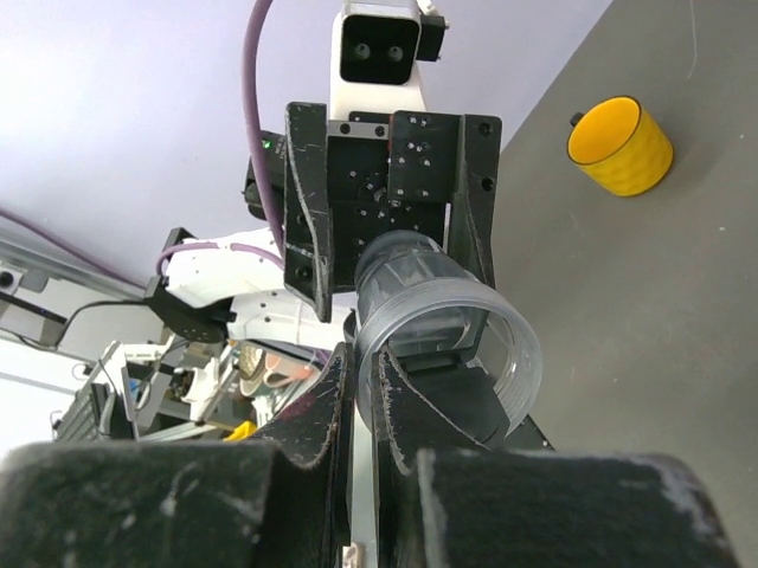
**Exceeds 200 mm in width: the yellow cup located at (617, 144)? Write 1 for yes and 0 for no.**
0

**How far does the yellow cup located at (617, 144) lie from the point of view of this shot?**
534 mm

